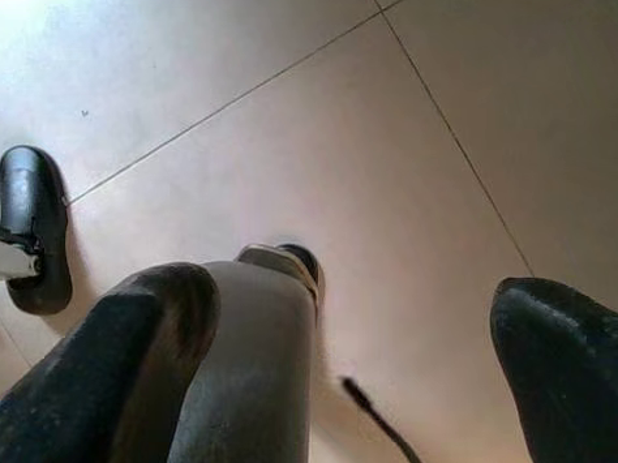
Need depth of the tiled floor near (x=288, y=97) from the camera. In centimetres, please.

Relative to the camera, the tiled floor near (x=288, y=97) sits at a depth of 59.3 centimeters.

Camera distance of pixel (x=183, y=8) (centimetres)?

In this image, the depth of pixel (x=183, y=8) is roughly 60.3 centimeters.

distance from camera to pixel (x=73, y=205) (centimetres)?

Relative to the camera, pixel (x=73, y=205) sits at a depth of 60.1 centimeters.

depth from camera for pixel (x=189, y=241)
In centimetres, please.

Seen from the camera, pixel (x=189, y=241) lies at a depth of 59.9 centimeters.

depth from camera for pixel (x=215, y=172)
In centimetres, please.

Pixel (x=215, y=172) sits 59.7 centimeters from the camera.

